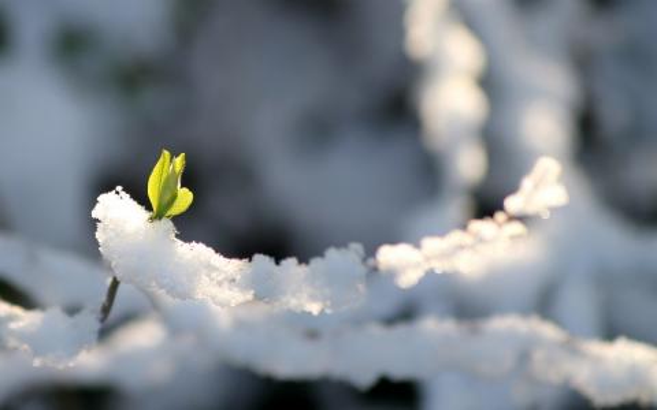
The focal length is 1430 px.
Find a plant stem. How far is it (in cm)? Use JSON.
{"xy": [108, 299], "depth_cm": 41.6}
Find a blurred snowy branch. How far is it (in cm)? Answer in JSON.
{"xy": [478, 231], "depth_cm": 40.7}
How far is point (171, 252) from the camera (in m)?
0.391
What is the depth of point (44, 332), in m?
0.443
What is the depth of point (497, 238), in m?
0.401
